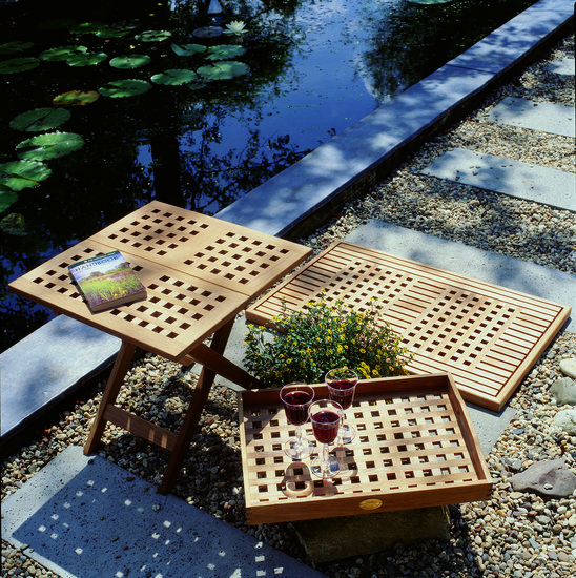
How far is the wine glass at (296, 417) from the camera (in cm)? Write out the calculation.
Opposite edges: (296, 383), (296, 460)
Real span: about 27.2 cm
Apparent span = 460 - 383 = 77 px
Focal length: about 710 px
Depth = focal length * real span / apparent span = 710 * 27.2 / 77 = 250.8 cm
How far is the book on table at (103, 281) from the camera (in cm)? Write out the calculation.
Opposite edges: (77, 290), (135, 272)
Real span: about 22.1 cm
Apparent span = sqrt((135 - 77)^2 + (290 - 272)^2) = 61 px
Depth = focal length * real span / apparent span = 710 * 22.1 / 61 = 257.2 cm
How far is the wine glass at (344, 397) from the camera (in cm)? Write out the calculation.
Opposite edges: (341, 368), (341, 444)
Real span: about 27.7 cm
Apparent span = 444 - 368 = 76 px
Depth = focal length * real span / apparent span = 710 * 27.7 / 76 = 258.8 cm
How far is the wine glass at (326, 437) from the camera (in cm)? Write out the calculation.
Opposite edges: (325, 399), (325, 479)
Real span: about 27.2 cm
Apparent span = 479 - 399 = 80 px
Depth = focal length * real span / apparent span = 710 * 27.2 / 80 = 241.4 cm
